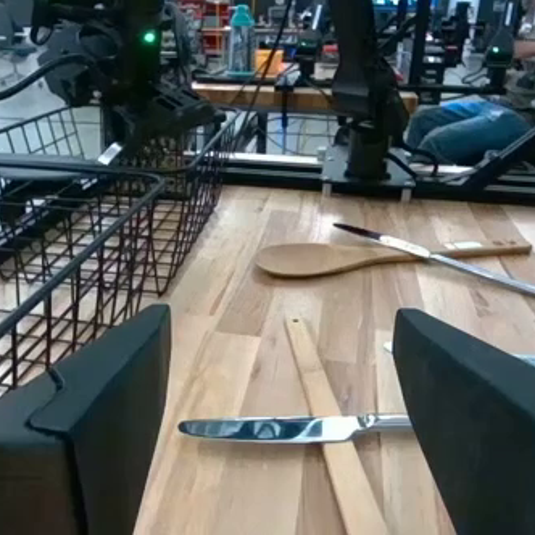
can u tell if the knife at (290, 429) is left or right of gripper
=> right
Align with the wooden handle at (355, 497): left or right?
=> right
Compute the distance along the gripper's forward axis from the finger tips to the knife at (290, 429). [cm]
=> 16.0 cm
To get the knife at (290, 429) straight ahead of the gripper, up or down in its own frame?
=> down
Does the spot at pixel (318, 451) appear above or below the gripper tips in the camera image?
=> below
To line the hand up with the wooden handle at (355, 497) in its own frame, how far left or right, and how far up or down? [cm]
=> right 5.0 cm and down 15.8 cm
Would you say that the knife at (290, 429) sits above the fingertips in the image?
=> no
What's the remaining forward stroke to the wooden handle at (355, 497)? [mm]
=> 114 mm
